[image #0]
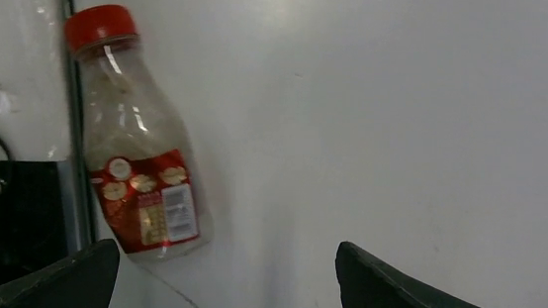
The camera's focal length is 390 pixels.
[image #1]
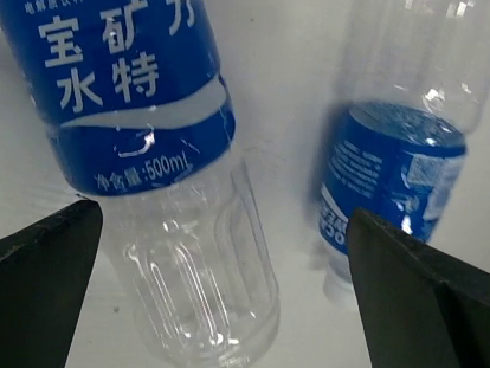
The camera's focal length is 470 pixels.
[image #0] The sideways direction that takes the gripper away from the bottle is right.
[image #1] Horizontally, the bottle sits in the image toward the left.
